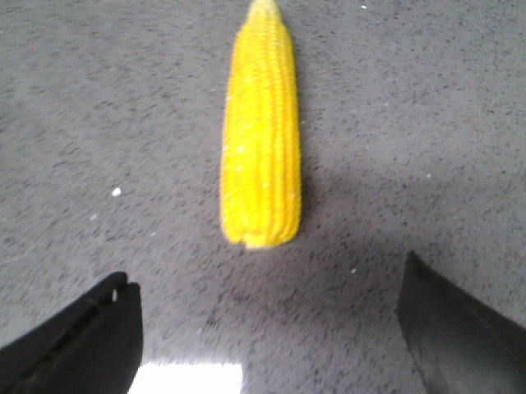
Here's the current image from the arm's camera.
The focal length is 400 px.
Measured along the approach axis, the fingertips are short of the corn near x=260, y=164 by 141 millimeters.
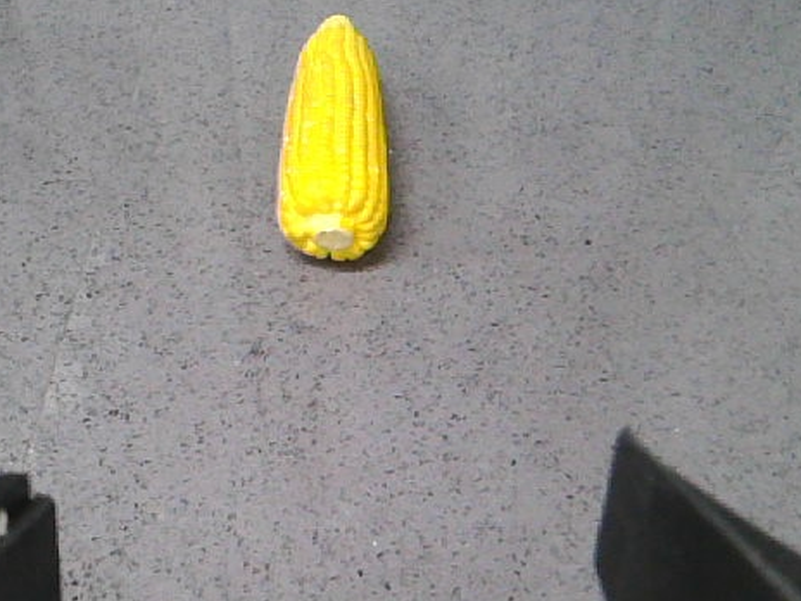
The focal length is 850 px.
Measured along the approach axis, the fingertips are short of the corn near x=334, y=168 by 275 millimeters.
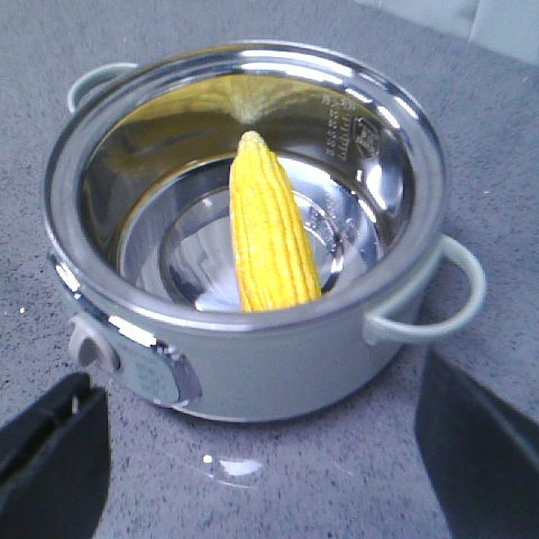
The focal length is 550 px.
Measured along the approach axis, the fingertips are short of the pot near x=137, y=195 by 297 millimeters.
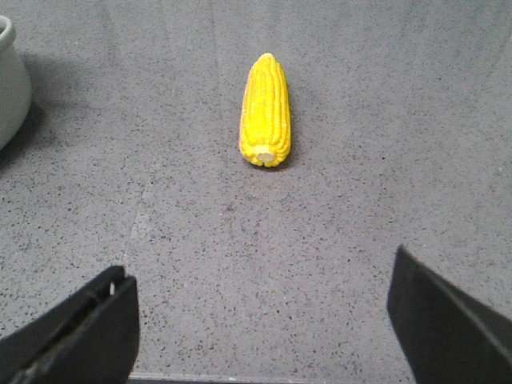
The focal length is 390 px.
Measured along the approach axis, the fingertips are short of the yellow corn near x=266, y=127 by 273 millimeters.
